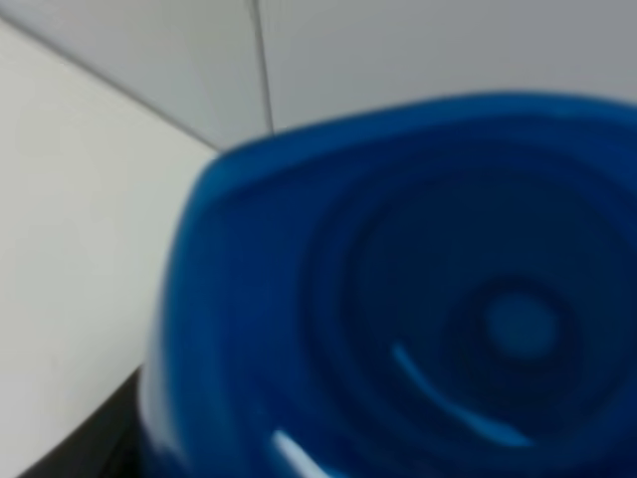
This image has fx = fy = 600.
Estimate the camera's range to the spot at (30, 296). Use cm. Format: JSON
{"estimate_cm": 29.5}
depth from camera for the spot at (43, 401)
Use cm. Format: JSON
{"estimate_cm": 26.3}
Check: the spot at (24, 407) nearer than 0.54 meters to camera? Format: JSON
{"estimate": true}
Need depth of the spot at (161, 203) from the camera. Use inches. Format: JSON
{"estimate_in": 13.1}
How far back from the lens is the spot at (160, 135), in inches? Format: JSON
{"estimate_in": 14.2}
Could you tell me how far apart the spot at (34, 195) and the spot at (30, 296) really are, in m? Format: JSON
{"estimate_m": 0.066}
